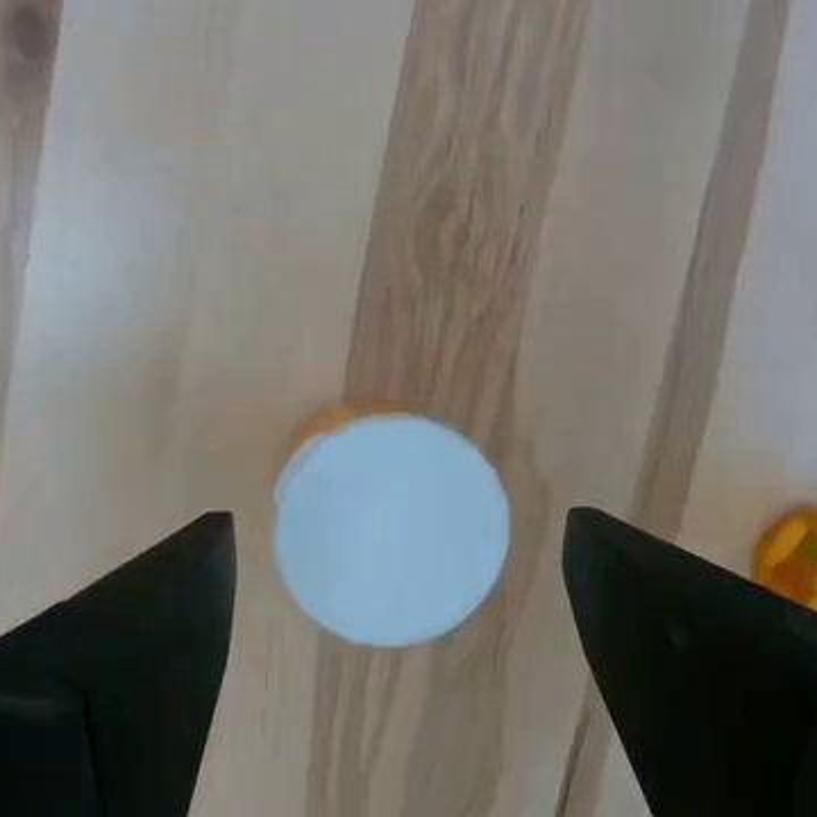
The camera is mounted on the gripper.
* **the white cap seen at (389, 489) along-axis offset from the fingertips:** 0.030 m.
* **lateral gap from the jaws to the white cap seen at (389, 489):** 0.001 m to the left.
